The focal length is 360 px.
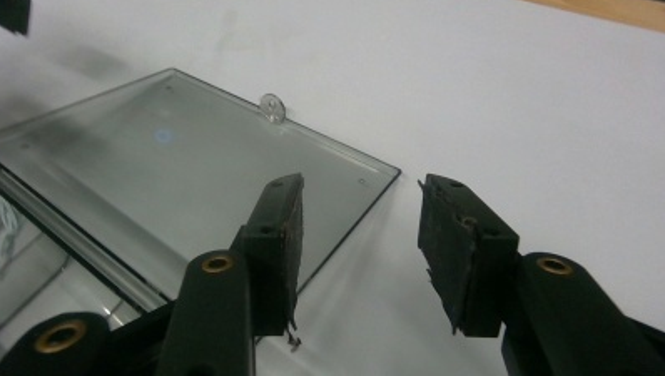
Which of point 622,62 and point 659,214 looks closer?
point 659,214

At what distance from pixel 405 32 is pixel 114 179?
0.220 metres

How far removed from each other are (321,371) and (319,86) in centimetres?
17.2

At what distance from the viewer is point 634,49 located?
0.241 m

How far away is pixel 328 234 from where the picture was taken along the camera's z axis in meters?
0.183

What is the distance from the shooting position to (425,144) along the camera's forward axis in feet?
0.688

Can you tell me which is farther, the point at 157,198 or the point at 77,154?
the point at 77,154

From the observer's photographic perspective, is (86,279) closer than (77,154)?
Yes

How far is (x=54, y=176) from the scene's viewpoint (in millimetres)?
218

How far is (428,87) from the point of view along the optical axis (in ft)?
0.771

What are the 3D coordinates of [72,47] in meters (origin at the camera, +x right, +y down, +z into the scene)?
(-0.213, -0.115, 0.292)

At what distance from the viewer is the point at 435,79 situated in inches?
9.38

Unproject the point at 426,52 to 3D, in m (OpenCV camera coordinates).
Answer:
(0.066, -0.095, 0.254)

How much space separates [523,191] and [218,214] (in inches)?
6.33

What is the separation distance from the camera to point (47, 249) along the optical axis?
0.618 feet

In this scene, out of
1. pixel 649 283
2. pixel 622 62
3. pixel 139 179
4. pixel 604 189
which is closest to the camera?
pixel 649 283

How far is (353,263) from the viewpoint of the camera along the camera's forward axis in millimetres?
174

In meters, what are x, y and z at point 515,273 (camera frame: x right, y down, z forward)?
(0.035, 0.017, 0.071)

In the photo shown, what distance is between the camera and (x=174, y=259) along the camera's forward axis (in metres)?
0.181

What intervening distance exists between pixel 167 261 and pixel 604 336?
17.8cm

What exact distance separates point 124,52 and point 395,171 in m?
0.236

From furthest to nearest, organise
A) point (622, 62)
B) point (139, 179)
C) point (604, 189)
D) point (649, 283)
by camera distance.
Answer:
point (622, 62) → point (139, 179) → point (604, 189) → point (649, 283)

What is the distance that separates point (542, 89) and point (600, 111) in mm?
34
